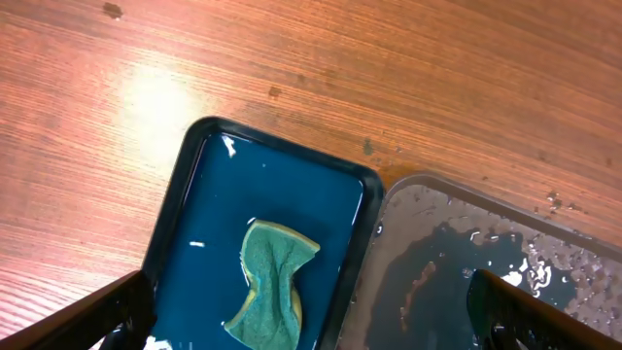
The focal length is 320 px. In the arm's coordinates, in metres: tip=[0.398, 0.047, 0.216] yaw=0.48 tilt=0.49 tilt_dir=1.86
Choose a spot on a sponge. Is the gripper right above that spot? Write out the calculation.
Sponge: pixel (264, 326)
Going straight down, the gripper lands at: (287, 215)
Offset right in the picture ≈ -0.021 m
Offset up in the picture ≈ -0.101 m
Picture right, in the arm's axes = (cos(yaw), sin(yaw)) = (cos(0.48), sin(0.48)) = (0.887, 0.462)
Picture up, in the arm's axes = (-sin(yaw), cos(yaw)) = (-0.462, 0.887)
Move = offset right × picture right + offset up × picture up = -0.021 × (0.887, 0.462) + (-0.101) × (-0.462, 0.887) = (0.028, -0.099) m
Target = tip + move = (0.398, 0.047) + (0.028, -0.099) = (0.426, -0.052) m
Length of the move = √(0.028² + (-0.099)²) = 0.103 m
Lined up (within 0.02 m)? 0.103 ≥ 0.02, so no
